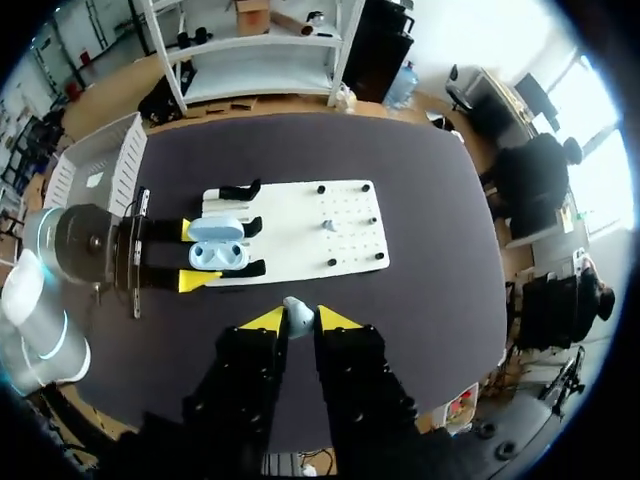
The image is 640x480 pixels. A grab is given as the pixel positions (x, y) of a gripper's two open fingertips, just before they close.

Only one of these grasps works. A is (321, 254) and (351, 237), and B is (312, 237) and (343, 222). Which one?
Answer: B

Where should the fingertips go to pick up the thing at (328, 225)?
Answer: [[316, 233], [340, 224]]

